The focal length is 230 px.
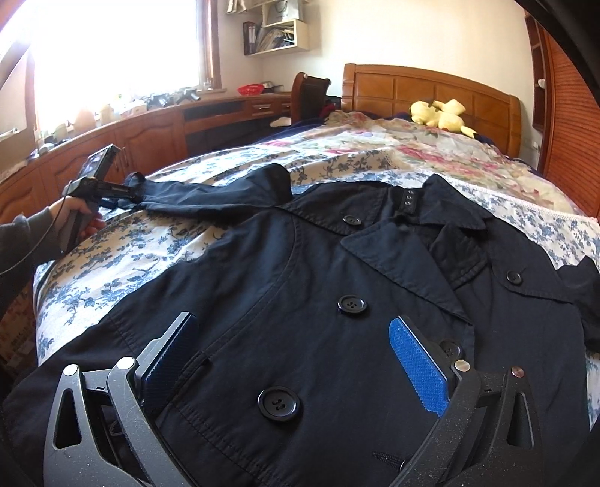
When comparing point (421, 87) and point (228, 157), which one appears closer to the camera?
point (228, 157)

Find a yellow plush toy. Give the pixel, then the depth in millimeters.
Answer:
(439, 114), 1108 millimeters

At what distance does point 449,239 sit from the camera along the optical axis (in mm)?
240

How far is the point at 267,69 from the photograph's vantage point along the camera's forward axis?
175.8 centimetres

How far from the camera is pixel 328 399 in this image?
11.3 cm

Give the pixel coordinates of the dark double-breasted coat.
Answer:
(300, 292)

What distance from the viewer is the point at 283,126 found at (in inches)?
58.10

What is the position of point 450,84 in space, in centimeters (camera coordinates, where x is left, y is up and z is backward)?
(-114.2, 119.8, -105.4)

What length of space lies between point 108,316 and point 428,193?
48.1 cm

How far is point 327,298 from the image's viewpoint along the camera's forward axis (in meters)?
0.19

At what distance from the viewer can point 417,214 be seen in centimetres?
30.9

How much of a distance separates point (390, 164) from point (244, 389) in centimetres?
59.3

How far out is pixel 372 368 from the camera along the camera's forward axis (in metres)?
0.13

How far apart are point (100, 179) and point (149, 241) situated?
0.21 m

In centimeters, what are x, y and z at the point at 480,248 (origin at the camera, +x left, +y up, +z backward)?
(-23.9, 0.0, -22.4)

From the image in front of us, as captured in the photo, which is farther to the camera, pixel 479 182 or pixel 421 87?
pixel 421 87

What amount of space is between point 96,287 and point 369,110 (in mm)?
1872

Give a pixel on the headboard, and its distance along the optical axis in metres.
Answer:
(431,87), 1.147 metres

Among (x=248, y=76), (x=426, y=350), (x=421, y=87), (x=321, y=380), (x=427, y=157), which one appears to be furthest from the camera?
(x=248, y=76)

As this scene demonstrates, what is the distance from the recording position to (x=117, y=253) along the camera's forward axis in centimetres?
25.8
